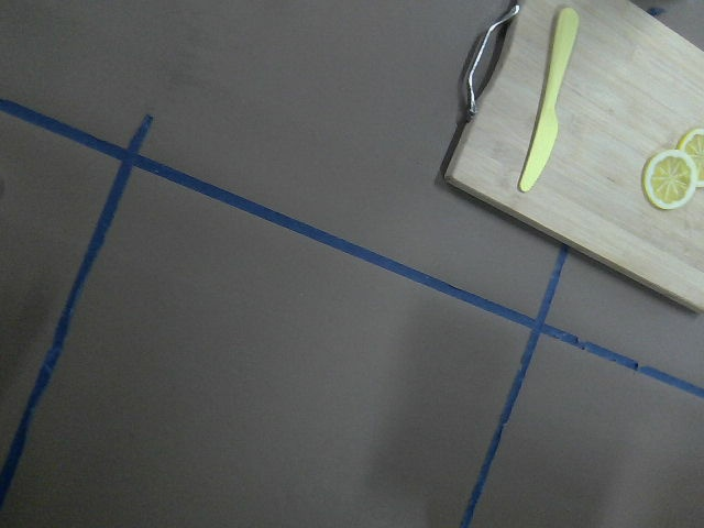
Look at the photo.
[INFO] the spot at column 43, row 482 depth estimate: 41 centimetres
[INFO] the spot at column 337, row 471 z-depth: 44 centimetres
[INFO] the spot at column 199, row 314 depth estimate: 43 centimetres
[INFO] depth to the spot at column 139, row 370: 42 centimetres
[INFO] point-to-point distance the spot at column 482, row 215–the spot at column 337, row 471: 26 centimetres
[INFO] measured distance the spot at column 199, row 314 to the spot at column 139, row 370: 7 centimetres
[INFO] the spot at column 459, row 190 distance from lens: 46 centimetres
